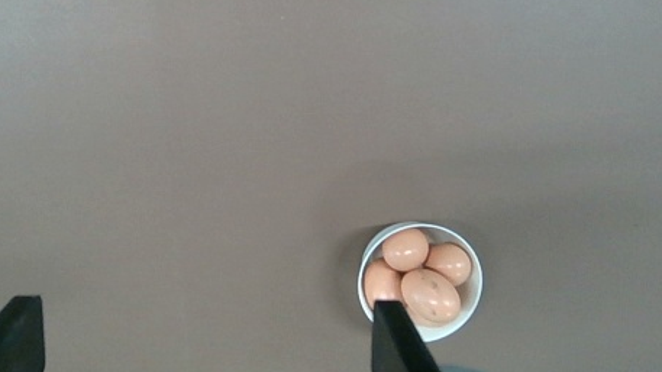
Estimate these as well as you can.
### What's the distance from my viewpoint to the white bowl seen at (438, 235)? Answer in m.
0.552

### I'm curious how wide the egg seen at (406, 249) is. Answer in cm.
4.8

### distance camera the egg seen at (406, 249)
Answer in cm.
53.1

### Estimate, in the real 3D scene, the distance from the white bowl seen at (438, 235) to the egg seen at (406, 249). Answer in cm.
4.4

